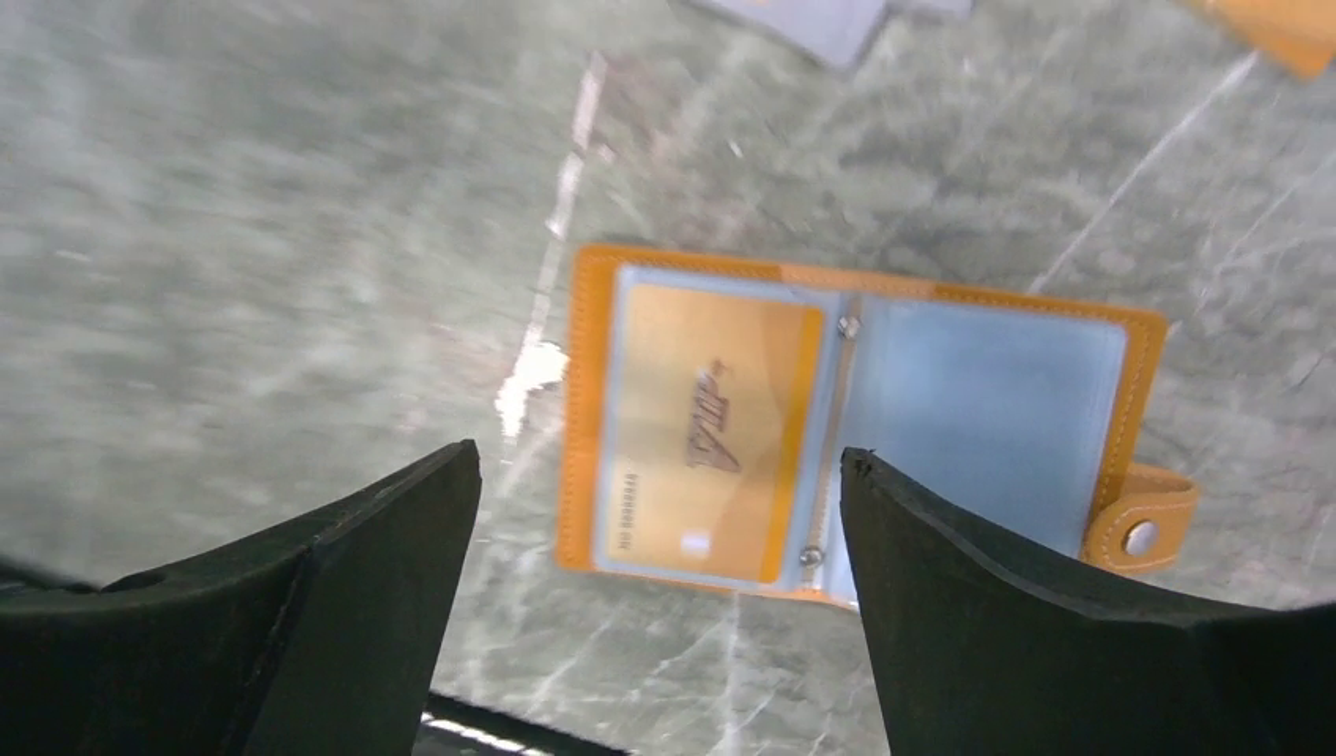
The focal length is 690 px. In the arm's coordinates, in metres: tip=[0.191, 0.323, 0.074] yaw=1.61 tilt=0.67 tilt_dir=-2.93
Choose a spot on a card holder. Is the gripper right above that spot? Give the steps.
Card holder: at (859, 426)
Where the gripper would land: (683, 404)
Gap right in the picture: about 0.051 m
Gap up in the picture: about -0.006 m
Picture right, in the arm's axes = (cos(yaw), sin(yaw)) = (cos(1.61), sin(1.61)) = (-0.039, 0.999)
Picture up, in the arm's axes = (-sin(yaw), cos(yaw)) = (-0.999, -0.039)
Move = gap right * picture right + gap up * picture up = 0.051 * (-0.039, 0.999) + (-0.006) * (-0.999, -0.039) = (0.004, 0.051) m
Goal = tip + move = (0.191, 0.323) + (0.004, 0.051) = (0.195, 0.374) m
Length of the move = sqrt(0.004^2 + 0.051^2) = 0.051 m
Lined up (within 0.02 m)? 0.051 >= 0.02, so no
